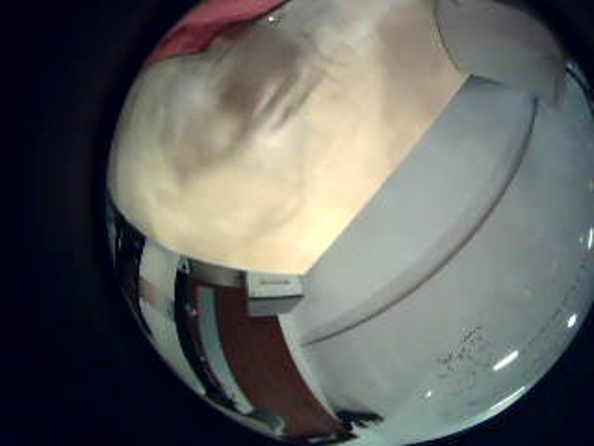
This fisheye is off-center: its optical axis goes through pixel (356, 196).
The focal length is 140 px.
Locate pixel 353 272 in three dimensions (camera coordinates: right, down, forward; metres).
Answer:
(-0.016, 0.437, 0.743)

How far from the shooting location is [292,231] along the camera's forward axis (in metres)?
0.21

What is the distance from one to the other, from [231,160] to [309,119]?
95 millimetres

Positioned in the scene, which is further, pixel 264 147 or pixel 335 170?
pixel 335 170

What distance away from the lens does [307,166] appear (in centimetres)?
16.3

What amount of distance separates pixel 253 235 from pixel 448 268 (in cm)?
64.5

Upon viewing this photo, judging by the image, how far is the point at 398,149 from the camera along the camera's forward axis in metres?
0.22

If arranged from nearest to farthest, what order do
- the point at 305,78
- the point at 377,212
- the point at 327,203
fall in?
the point at 305,78, the point at 327,203, the point at 377,212

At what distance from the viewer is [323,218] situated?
22.7 cm

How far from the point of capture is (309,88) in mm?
112

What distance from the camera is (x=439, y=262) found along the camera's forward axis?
0.50 metres

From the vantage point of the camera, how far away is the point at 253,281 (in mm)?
689

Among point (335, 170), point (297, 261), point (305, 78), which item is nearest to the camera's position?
point (305, 78)

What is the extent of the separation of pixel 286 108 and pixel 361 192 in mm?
162

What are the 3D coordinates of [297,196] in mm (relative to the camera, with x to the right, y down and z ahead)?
(-79, -1, 180)

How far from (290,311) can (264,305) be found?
1.251 feet

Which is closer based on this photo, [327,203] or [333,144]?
[333,144]

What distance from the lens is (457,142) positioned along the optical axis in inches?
21.91

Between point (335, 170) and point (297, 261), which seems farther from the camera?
point (297, 261)

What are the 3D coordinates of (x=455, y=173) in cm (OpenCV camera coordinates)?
(44.7, -10.2, 54.0)

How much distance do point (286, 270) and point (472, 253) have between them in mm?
631

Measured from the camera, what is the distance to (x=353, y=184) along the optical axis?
8.49 inches

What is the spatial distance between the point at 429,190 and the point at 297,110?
62.6 centimetres
